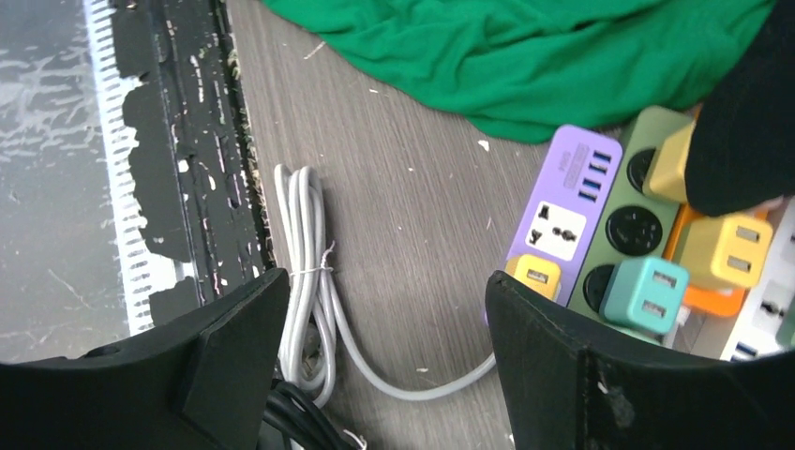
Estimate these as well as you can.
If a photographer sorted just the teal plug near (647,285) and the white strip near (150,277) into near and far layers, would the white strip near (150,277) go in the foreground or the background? the background
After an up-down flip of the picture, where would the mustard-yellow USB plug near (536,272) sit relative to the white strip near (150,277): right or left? right
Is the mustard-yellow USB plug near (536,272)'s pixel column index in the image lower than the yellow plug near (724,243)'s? yes
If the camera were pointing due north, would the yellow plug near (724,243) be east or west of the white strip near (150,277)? east
